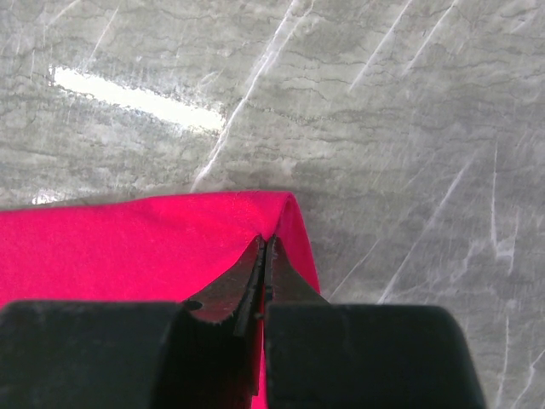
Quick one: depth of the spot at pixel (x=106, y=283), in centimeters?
18.3
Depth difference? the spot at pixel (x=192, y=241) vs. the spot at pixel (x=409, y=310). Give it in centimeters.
13.6
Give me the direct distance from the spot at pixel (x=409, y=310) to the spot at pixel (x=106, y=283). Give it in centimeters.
18.7
